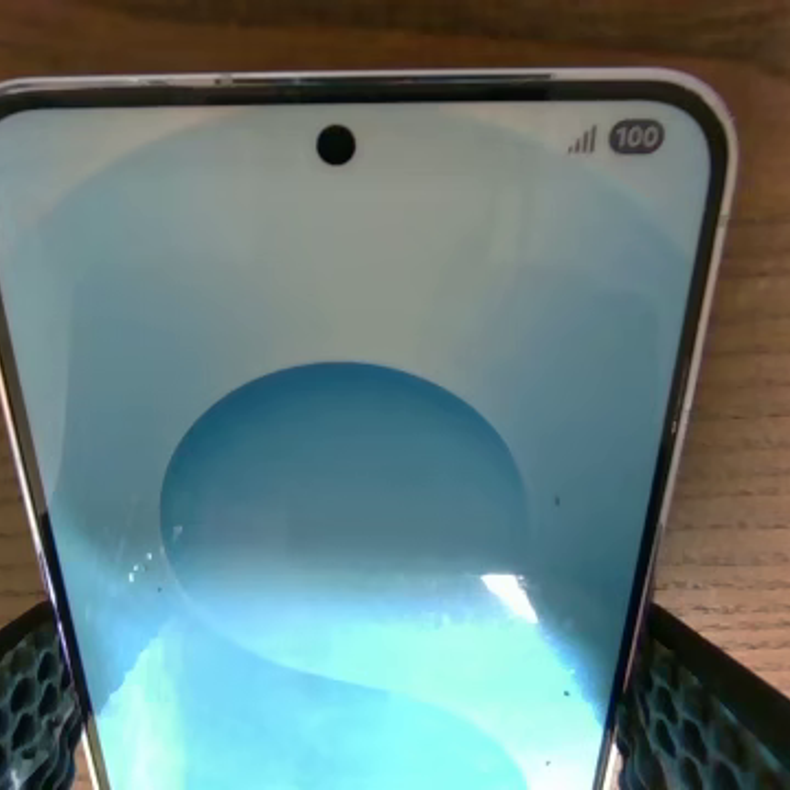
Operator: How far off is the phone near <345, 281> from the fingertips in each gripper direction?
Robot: 0.2 cm right; 5.1 cm up; 0.3 cm back
